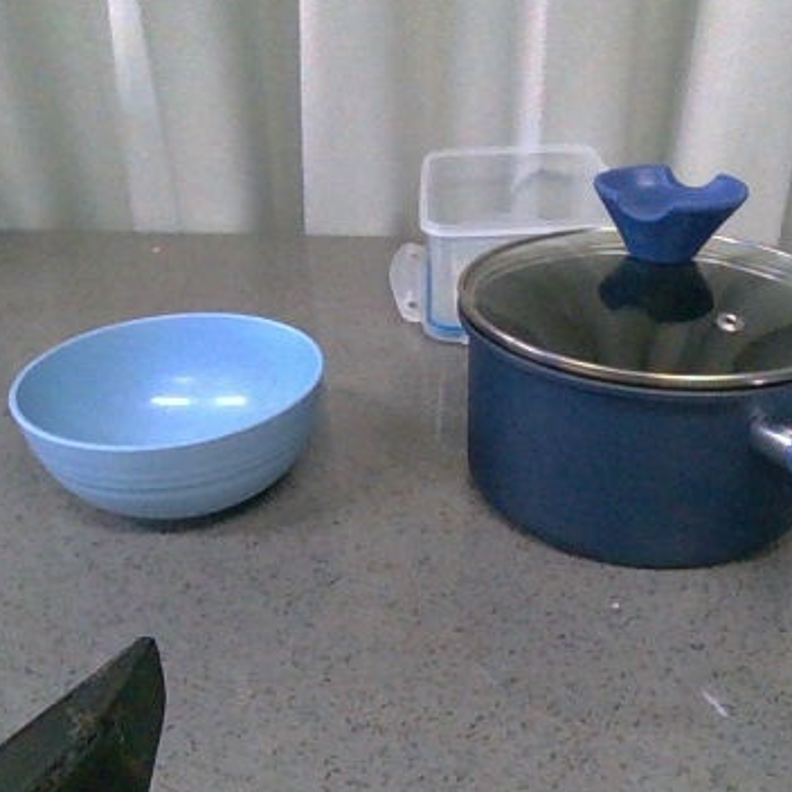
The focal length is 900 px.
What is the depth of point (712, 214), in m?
0.345
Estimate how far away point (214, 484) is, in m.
0.364
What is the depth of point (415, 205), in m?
0.750
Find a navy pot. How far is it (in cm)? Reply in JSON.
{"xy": [664, 419], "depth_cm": 32.3}
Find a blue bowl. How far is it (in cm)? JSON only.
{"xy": [163, 410], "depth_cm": 44.9}
